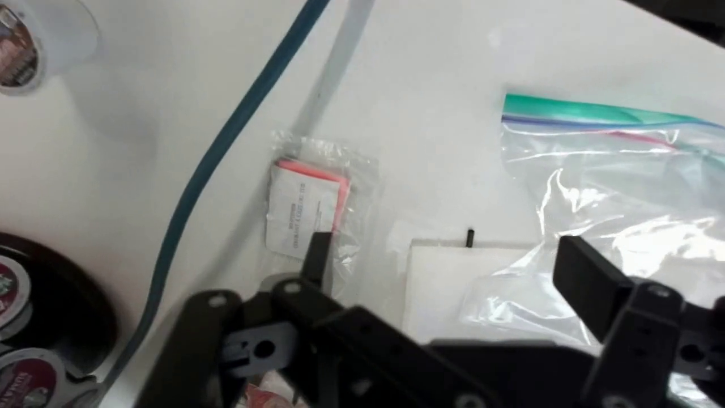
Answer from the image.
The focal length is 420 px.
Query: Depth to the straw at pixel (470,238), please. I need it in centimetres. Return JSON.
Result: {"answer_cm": 27}
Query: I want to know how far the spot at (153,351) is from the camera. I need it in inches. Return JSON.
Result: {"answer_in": 14}
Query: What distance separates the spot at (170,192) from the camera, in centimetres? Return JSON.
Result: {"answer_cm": 27}
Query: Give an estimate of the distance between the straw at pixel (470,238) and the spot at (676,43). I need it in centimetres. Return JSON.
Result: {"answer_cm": 15}
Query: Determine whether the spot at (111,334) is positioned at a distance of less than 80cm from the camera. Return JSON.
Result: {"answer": true}
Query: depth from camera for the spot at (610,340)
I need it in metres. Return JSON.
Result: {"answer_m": 0.09}
